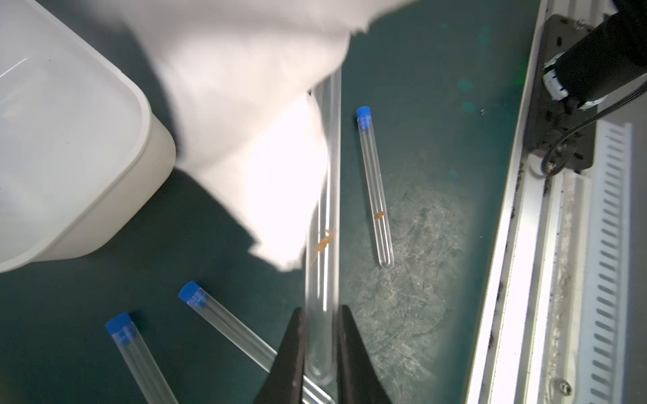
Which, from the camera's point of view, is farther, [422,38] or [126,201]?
[422,38]

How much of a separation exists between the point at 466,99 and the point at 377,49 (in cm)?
12.3

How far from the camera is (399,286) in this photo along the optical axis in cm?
21.7

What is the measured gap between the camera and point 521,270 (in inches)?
8.91

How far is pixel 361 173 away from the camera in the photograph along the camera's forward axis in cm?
24.3

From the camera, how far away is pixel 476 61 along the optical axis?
0.941 ft

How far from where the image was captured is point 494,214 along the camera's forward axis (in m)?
0.239

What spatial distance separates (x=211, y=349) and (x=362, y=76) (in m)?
0.307

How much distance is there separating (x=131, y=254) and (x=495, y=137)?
0.399 meters

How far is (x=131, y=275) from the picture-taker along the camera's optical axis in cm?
20.9

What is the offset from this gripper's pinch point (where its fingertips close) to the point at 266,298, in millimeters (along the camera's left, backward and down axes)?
(50, -114, 39)

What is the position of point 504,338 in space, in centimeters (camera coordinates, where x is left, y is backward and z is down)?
(-17.1, -21.0, 12.5)

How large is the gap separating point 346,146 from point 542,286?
0.234 meters

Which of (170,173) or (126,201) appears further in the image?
(170,173)

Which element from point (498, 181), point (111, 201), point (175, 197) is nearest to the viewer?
point (111, 201)

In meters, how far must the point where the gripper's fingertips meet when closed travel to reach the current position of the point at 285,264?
0.126

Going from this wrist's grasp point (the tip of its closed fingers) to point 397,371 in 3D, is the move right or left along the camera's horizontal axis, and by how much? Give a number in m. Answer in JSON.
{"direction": "right", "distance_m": 0.068}

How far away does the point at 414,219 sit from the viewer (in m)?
0.233

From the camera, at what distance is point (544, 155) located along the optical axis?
0.253 meters

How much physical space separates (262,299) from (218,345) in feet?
0.163

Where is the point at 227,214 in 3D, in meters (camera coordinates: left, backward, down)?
(0.092, -0.226, 0.019)

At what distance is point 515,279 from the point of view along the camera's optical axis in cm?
22.4

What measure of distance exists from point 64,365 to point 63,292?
0.055m

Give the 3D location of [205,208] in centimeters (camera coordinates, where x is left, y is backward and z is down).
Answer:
(11.5, -22.7, 1.3)

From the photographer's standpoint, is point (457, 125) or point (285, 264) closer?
point (285, 264)

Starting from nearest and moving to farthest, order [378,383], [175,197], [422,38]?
1. [378,383]
2. [175,197]
3. [422,38]

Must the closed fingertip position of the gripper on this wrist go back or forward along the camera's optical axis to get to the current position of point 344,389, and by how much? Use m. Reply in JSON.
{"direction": "back", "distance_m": 0.034}
